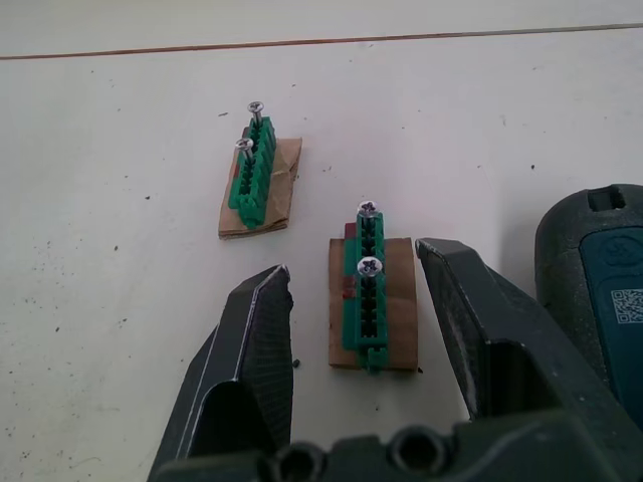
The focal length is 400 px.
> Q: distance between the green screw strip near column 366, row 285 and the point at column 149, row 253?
7.2 centimetres
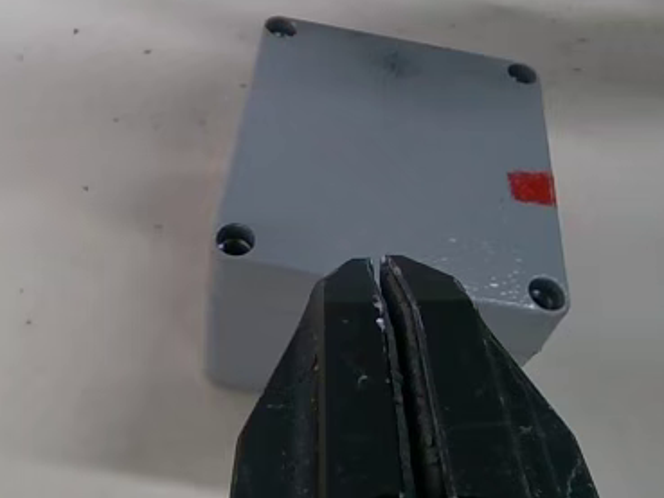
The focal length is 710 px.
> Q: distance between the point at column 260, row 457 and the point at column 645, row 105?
25.4 centimetres
